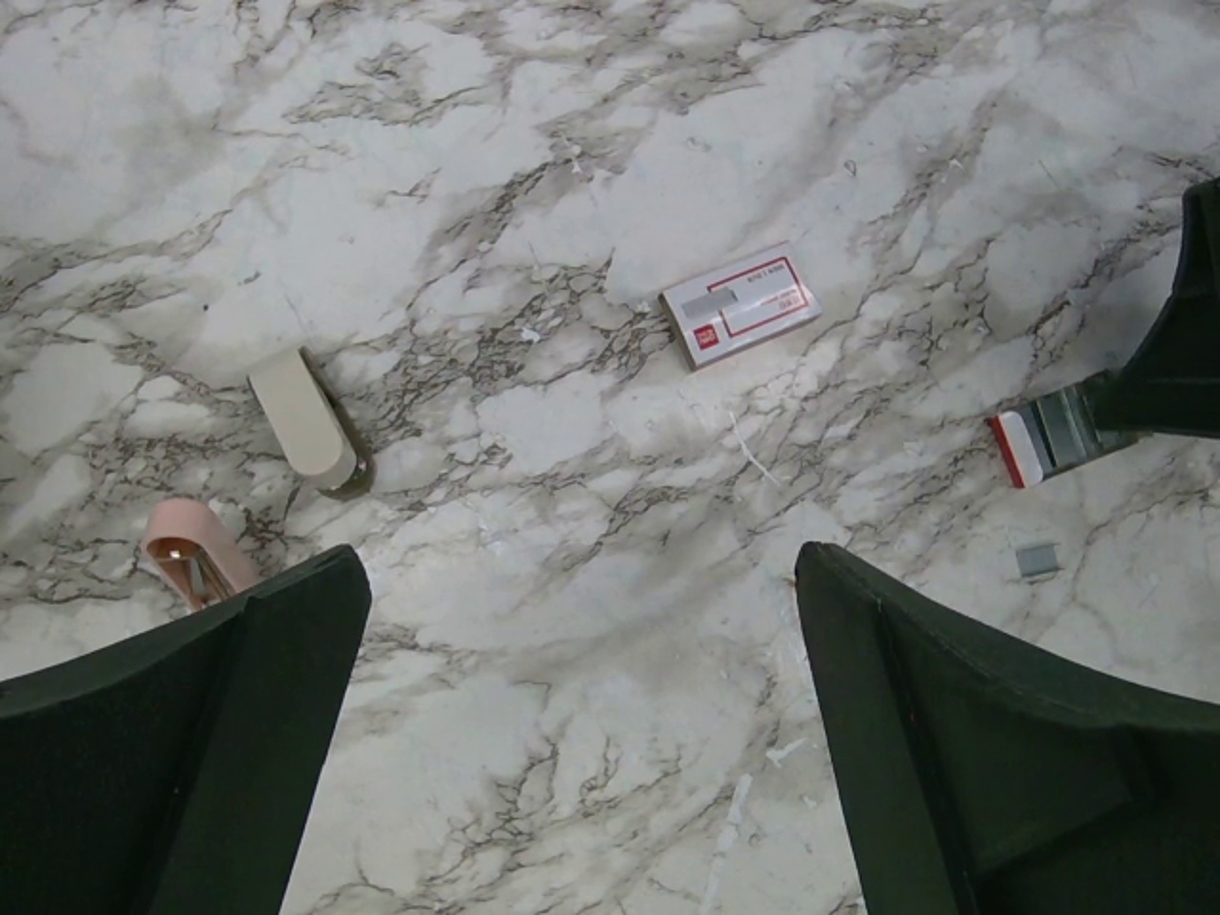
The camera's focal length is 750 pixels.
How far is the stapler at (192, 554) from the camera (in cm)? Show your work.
Actual size: about 2.8 cm
Edges: (164, 576), (226, 529)
Size in pixels = sqrt((226 - 164)^2 + (576 - 529)^2) = 78 px
Depth = focal length * actual size / size in pixels = 750 * 2.8 / 78 = 26.9 cm
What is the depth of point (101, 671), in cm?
8.3
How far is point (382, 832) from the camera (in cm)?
31.5
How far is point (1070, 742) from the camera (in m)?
0.063
